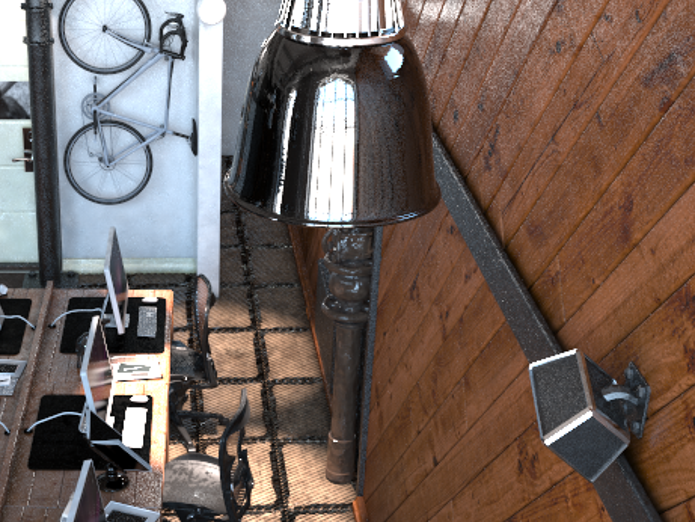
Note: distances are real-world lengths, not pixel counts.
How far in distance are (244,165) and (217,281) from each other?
8.48 meters

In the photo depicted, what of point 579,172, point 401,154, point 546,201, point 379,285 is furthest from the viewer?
point 379,285

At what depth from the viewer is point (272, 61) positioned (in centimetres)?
259

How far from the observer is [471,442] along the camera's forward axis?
553 cm

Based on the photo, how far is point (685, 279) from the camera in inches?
132

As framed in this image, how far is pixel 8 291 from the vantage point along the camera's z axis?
9333 millimetres

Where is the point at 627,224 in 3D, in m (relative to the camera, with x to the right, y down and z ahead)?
(0.75, -0.10, 3.74)

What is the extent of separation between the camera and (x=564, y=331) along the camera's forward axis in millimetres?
4293

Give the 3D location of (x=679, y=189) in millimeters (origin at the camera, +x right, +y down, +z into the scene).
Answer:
(804, -171, 3390)

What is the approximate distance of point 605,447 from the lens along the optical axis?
11.7ft

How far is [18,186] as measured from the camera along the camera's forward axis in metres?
11.3

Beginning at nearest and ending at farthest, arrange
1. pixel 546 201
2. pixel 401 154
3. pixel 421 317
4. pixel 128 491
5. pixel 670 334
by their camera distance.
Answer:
1. pixel 401 154
2. pixel 670 334
3. pixel 546 201
4. pixel 421 317
5. pixel 128 491

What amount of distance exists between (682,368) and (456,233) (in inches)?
99.2

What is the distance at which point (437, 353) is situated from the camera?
20.3 ft

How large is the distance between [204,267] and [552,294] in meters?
6.85

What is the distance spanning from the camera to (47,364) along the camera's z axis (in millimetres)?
8392

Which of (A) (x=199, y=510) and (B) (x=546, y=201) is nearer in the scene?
(B) (x=546, y=201)

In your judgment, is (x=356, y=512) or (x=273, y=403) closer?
(x=356, y=512)

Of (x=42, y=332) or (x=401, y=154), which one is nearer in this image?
(x=401, y=154)

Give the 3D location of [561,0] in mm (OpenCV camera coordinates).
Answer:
(664, -813, 4352)

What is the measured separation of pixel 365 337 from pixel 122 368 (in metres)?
1.60

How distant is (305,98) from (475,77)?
303cm

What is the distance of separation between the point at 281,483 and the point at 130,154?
145 inches
